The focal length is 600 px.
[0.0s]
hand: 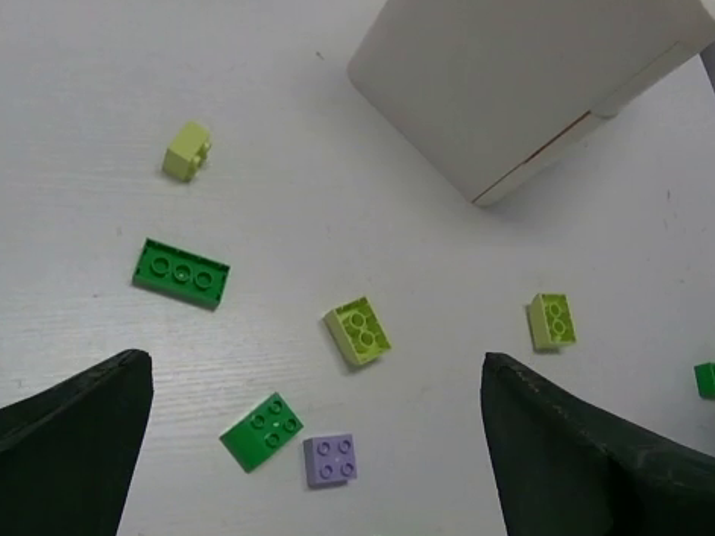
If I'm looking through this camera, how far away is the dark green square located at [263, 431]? 15.8 inches.
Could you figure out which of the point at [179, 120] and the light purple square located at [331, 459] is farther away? The point at [179, 120].
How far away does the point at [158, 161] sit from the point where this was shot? 18.2 inches.
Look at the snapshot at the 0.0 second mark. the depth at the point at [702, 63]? 36.0 inches.
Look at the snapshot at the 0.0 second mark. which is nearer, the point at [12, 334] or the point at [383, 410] The point at [12, 334].
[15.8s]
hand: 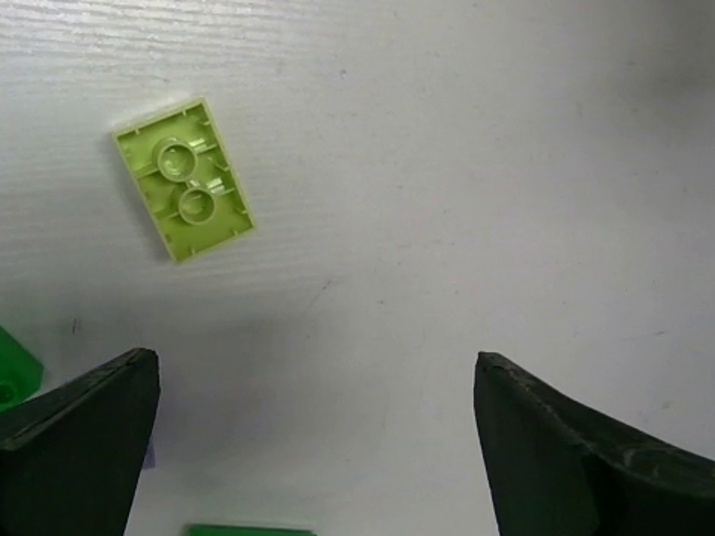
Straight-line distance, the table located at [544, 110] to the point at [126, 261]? 7.4 inches.
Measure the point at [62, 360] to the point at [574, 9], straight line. 10.0 inches.
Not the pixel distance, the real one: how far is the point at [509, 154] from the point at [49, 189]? 7.4 inches.
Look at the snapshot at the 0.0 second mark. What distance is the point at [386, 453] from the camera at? 17.7 inches.
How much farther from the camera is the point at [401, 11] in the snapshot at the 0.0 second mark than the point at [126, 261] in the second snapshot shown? 10.6 inches.
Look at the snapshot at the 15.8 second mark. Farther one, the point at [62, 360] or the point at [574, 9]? The point at [574, 9].
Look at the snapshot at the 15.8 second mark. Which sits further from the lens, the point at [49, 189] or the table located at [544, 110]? The table located at [544, 110].
